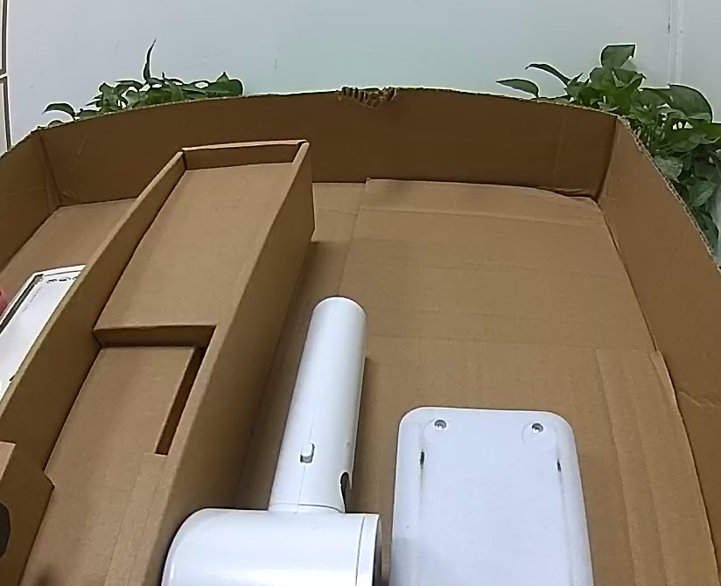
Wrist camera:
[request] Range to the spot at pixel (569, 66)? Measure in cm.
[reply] 102.3 cm.
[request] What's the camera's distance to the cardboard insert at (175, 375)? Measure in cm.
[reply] 20.7 cm.
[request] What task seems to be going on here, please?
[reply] It looks like items are being packed into or unpacked from cardboard packaging, though the photo alone doesn't show which.
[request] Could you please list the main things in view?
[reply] Cardboard boxes, white plastic-looking objects, leafy plants, a pale wall
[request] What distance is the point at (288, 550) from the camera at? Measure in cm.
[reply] 12.0 cm.
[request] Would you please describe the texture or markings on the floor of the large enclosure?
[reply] It is plain brown with visible straight creases and faint ridged lines.
